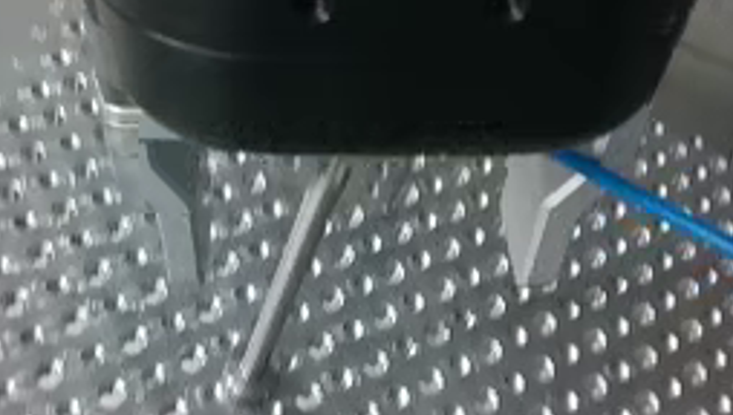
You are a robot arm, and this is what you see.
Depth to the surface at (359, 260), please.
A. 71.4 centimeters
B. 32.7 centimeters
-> B. 32.7 centimeters
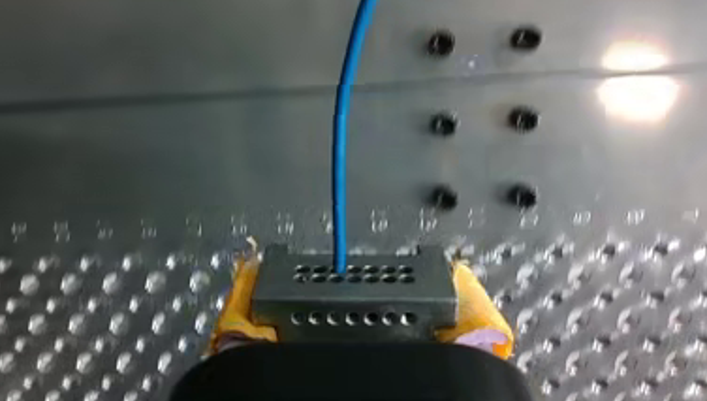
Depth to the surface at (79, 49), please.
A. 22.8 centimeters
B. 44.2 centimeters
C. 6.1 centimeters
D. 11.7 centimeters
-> A. 22.8 centimeters
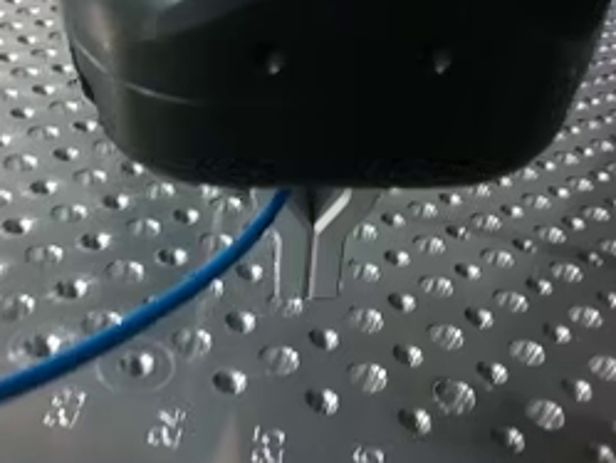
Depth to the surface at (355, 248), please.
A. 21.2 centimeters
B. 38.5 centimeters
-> A. 21.2 centimeters
